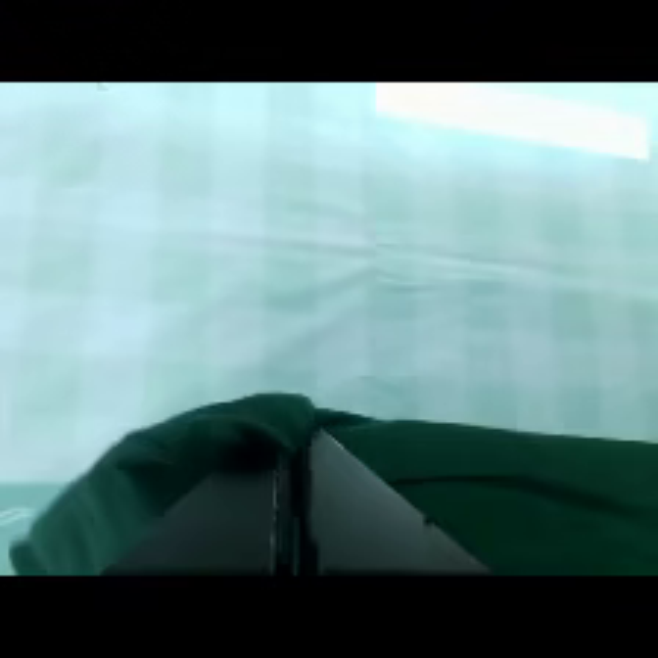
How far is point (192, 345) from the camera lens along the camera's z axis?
1.530ft

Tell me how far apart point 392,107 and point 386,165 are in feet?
0.17

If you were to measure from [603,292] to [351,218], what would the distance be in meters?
0.22

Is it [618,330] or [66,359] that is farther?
[618,330]

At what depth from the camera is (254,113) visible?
1.702 feet

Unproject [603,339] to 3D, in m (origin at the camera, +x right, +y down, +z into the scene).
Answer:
(0.238, -0.001, 0.564)

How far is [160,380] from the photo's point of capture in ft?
1.49

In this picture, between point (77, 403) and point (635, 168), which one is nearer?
point (77, 403)

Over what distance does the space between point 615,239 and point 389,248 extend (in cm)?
20.6

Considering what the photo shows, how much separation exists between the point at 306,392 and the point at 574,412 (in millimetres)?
214

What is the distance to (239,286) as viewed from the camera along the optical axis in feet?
1.60

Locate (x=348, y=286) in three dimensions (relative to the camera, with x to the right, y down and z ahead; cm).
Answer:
(3.0, -3.9, 51.1)

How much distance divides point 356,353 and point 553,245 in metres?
0.20

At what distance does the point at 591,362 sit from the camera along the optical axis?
556mm

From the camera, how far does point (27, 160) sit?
46.3cm

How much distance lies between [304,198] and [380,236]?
0.06 meters

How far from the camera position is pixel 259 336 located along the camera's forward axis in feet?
1.58

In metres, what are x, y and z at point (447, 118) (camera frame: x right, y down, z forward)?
(0.114, -0.178, 0.567)

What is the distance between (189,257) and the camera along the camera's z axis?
482 millimetres

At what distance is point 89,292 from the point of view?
456 millimetres
